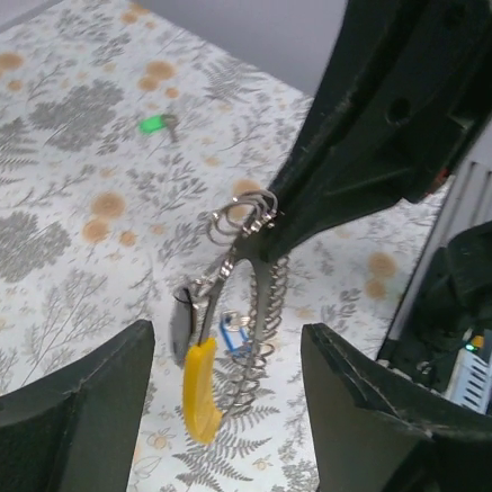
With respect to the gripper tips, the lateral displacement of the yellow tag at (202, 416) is 1.1cm left.
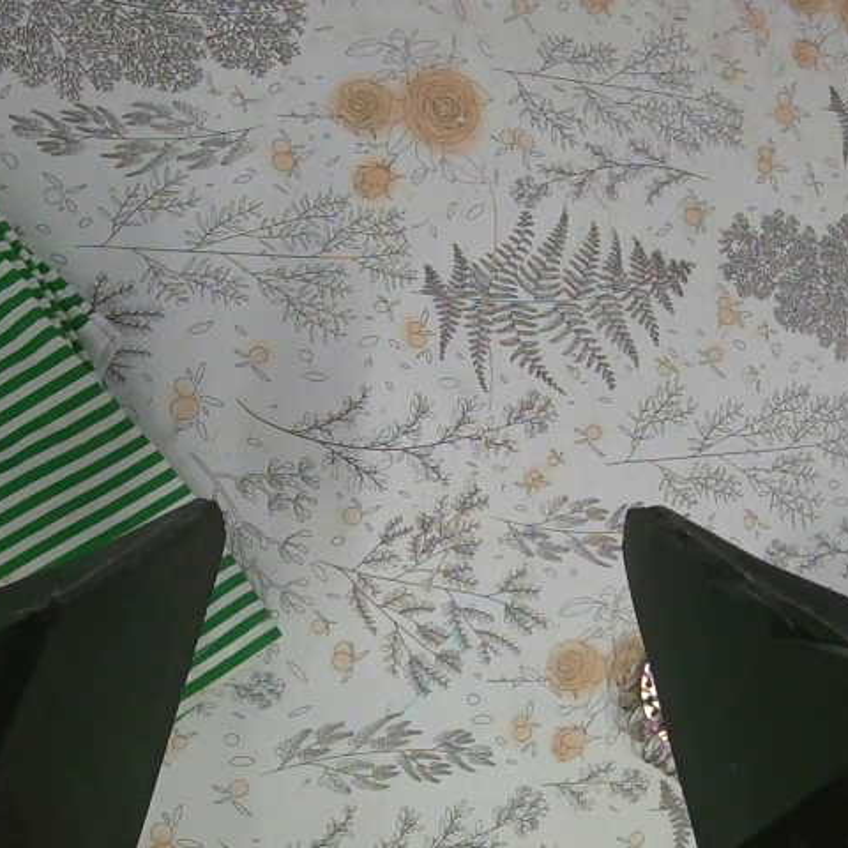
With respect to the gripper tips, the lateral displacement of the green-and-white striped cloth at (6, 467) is 17.9cm left.
